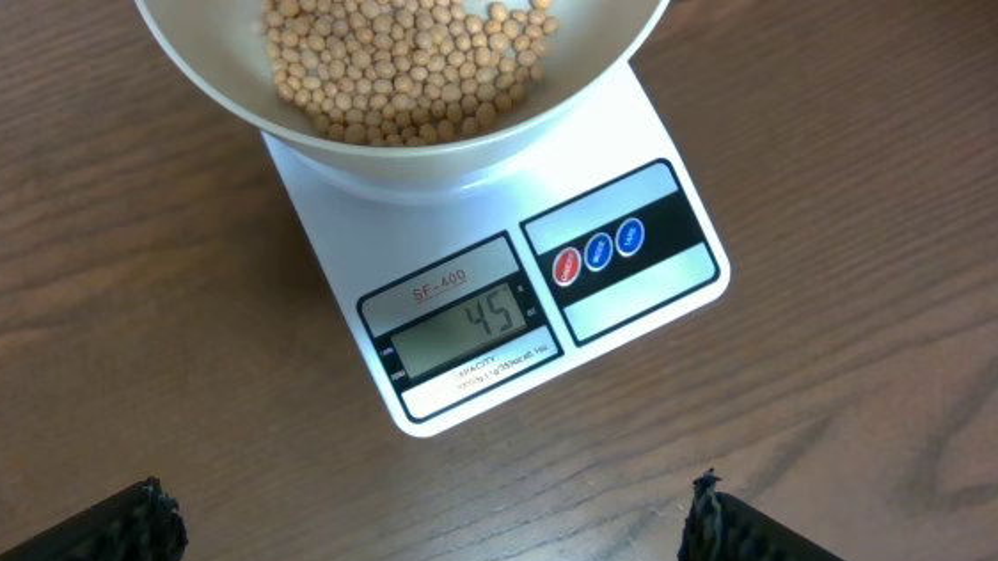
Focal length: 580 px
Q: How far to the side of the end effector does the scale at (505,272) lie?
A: Right: 1.1 in.
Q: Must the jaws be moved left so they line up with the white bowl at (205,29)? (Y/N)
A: Y.
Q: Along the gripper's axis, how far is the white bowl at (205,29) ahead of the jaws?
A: Roughly 5.8 in.
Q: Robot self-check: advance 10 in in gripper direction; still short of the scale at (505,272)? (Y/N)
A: N.
